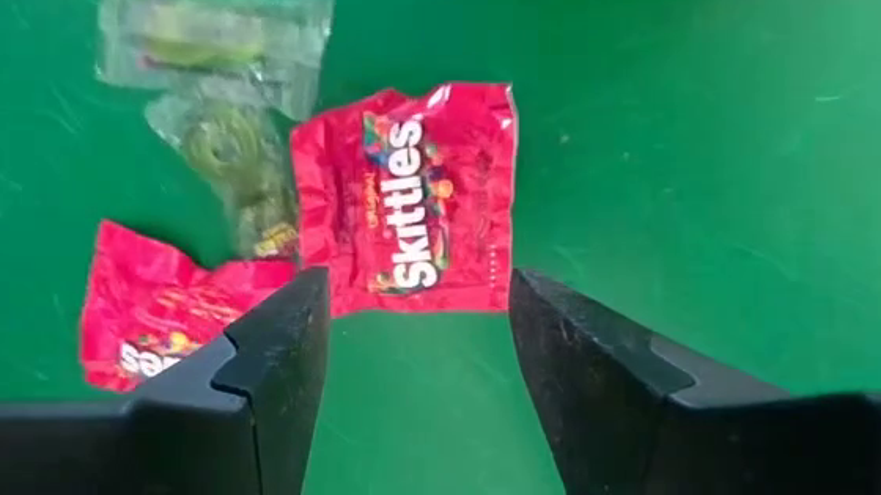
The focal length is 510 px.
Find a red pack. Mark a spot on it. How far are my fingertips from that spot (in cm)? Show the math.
Where the fingertips would meet: at (432, 295), depth ≈ 10.9 cm
Red pack: at (403, 159), depth ≈ 16.9 cm
Forward = object depth - fingertip depth = 16.9 - 10.9 = 6.0 cm
Right of the fingertips ≈ -0.4 cm
Down from the fingertips ≈ -3.4 cm
Straight-line distance = sqrt(forward^2 + right^2 + down^2) = sqrt(6.0^2 + (-0.4)^2 + (-3.4)^2) = 6.9 cm
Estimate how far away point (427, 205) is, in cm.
17.2
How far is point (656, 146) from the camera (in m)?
0.173
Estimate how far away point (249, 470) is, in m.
0.059
